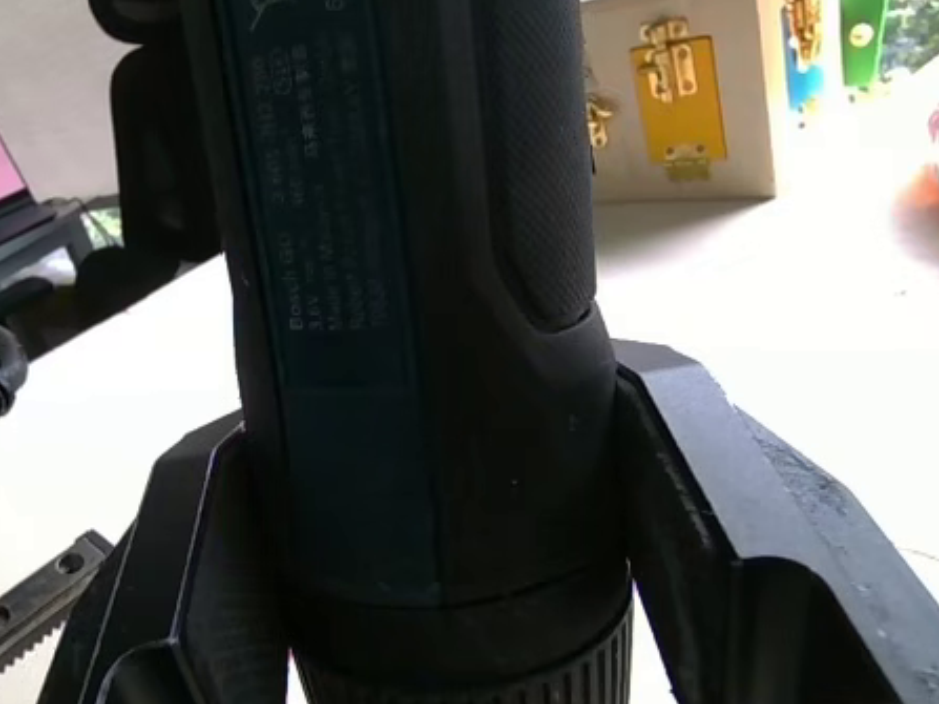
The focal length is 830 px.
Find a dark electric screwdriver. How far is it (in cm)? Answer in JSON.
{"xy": [383, 24], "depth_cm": 6.1}
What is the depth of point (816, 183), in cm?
49.4
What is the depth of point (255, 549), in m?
0.082
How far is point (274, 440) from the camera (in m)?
0.076
